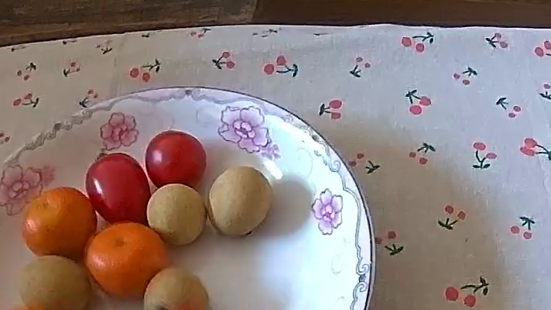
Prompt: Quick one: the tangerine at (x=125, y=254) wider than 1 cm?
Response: yes

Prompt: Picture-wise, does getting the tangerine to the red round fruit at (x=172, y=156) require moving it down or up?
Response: up

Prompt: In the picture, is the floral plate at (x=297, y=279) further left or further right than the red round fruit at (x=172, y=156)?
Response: right

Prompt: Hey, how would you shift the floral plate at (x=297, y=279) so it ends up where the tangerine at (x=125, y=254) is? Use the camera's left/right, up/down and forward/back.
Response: left 7.0 cm, up 1.0 cm, back 0.2 cm

